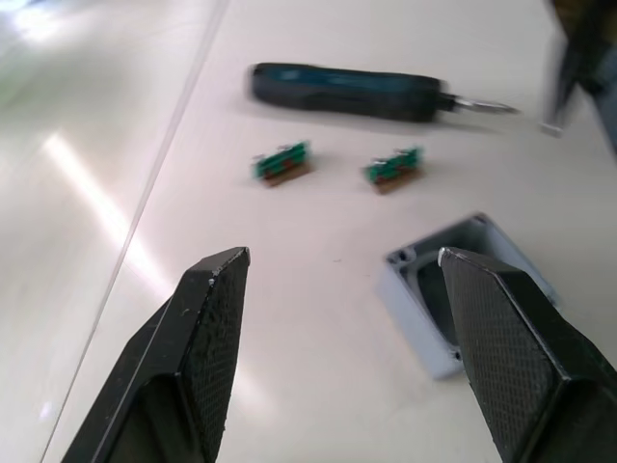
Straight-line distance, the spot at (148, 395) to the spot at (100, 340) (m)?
approx 0.218 m

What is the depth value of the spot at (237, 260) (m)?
The camera is 0.089 m from the spot at (237, 260).

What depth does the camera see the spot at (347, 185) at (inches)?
Close to 11.8 in.

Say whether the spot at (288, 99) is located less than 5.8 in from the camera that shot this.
nope

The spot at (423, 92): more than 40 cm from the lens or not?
nope

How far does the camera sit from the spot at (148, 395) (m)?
0.055 m.

